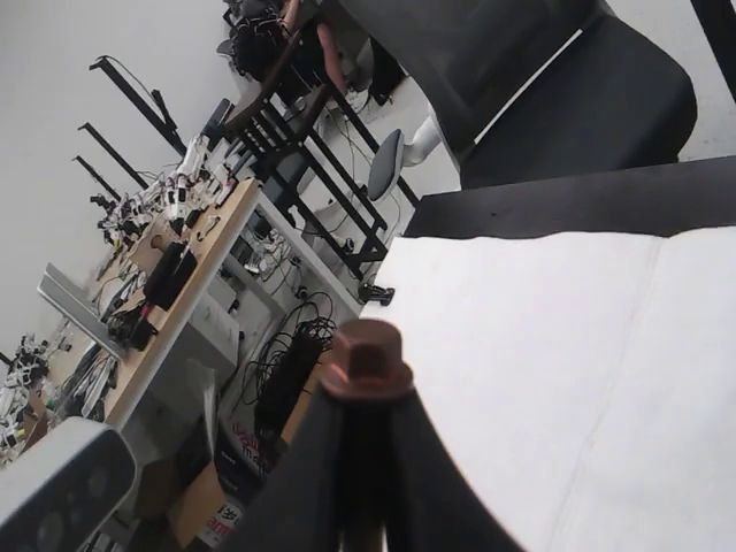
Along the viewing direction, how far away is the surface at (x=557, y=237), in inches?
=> 20.8 in
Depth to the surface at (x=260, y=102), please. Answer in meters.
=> 1.414 m
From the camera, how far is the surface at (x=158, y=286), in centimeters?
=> 113.4 cm
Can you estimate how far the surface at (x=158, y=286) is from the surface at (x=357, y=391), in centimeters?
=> 113.0 cm
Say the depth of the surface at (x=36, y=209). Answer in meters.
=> 2.079 m
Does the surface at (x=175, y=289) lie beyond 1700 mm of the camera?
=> No
